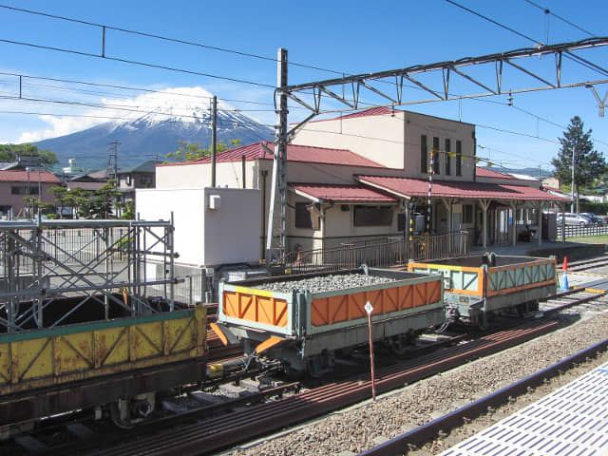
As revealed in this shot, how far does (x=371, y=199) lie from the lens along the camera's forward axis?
24969 mm

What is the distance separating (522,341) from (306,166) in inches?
530

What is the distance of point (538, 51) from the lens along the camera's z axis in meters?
13.9

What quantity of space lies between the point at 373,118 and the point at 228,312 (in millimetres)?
22010

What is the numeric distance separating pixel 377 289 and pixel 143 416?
4.88 m

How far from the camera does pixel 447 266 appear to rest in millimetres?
14039

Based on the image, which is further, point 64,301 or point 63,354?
point 64,301

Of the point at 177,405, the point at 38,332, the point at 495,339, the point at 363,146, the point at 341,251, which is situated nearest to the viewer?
the point at 38,332

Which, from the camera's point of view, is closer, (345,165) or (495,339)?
(495,339)

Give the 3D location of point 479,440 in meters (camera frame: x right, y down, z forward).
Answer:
(2.39, 2.90, 7.40)

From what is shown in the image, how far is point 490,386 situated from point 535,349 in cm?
333

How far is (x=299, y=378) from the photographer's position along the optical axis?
10227mm

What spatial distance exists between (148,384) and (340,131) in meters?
25.9

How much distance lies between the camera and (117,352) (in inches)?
295

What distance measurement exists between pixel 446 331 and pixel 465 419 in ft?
21.5

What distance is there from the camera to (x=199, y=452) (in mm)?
7086

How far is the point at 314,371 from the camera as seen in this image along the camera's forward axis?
10062mm

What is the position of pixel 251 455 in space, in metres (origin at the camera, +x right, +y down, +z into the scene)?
(-0.68, 2.94, 7.00)

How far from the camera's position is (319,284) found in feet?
39.8

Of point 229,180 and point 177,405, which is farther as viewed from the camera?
point 229,180

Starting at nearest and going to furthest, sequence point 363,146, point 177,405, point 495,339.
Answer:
point 177,405
point 495,339
point 363,146

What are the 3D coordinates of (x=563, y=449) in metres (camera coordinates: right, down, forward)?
(3.37, 2.88, 7.04)

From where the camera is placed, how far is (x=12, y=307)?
7.59m
